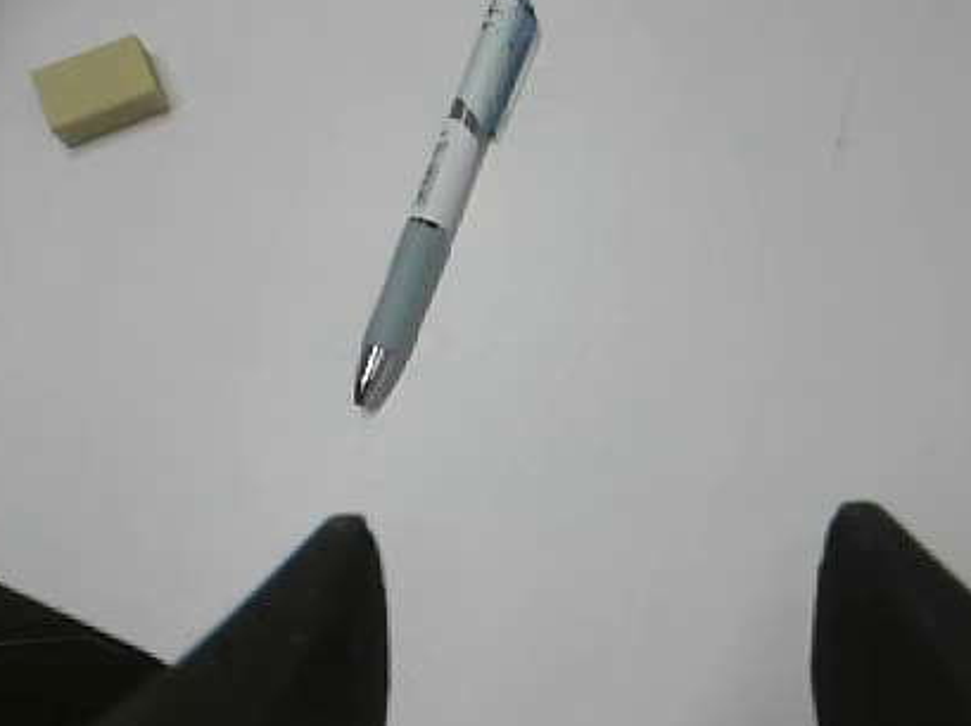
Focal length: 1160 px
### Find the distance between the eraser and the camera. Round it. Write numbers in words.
thirty-three centimetres

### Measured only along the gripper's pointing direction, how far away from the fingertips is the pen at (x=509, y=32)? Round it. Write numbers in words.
twenty-five centimetres

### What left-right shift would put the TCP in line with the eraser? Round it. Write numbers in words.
left by fourteen centimetres

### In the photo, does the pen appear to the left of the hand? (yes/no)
yes

